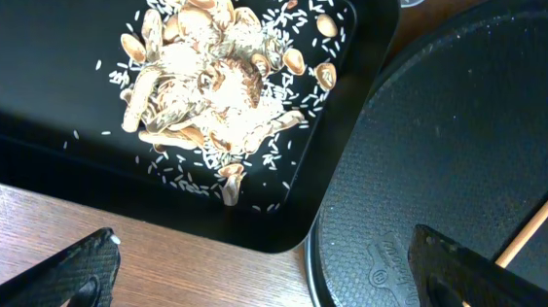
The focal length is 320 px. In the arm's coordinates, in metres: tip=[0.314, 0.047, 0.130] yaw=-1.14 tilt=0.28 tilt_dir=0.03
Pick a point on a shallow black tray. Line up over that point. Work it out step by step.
Shallow black tray: pixel (26, 99)
Spot straight below the gripper: (243, 143)
Gap right in the picture ~ -0.142 m
Gap up in the picture ~ 0.032 m
Picture right, in the arm's axes = (cos(yaw), sin(yaw)) = (cos(-1.14), sin(-1.14)) = (0.418, -0.909)
Picture up, in the arm's axes = (-sin(yaw), cos(yaw)) = (0.909, 0.418)
Move = gap right * picture right + gap up * picture up = -0.142 * (0.418, -0.909) + 0.032 * (0.909, 0.418) = (-0.030, 0.142) m
Goal = tip + move = (0.314, 0.047) + (-0.030, 0.142) = (0.284, 0.189) m
Length of the move = sqrt((-0.030)**2 + 0.142**2) = 0.145 m
Lined up before moving (within 0.02 m)? 0.145 >= 0.02, so no
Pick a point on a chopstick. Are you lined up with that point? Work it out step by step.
Chopstick: pixel (536, 220)
Spot straight below the gripper: (243, 143)
Gap right in the picture ~ 0.261 m
Gap up in the picture ~ -0.076 m
Picture right, in the arm's axes = (cos(yaw), sin(yaw)) = (cos(-1.14), sin(-1.14)) = (0.418, -0.909)
Picture up, in the arm's axes = (-sin(yaw), cos(yaw)) = (0.909, 0.418)
Move = gap right * picture right + gap up * picture up = 0.261 * (0.418, -0.909) + (-0.076) * (0.909, 0.418) = (0.040, -0.269) m
Goal = tip + move = (0.314, 0.047) + (0.040, -0.269) = (0.354, -0.222) m
Length of the move = sqrt(0.040**2 + (-0.269)**2) = 0.272 m
Lined up (within 0.02 m)? 0.272 >= 0.02, so no
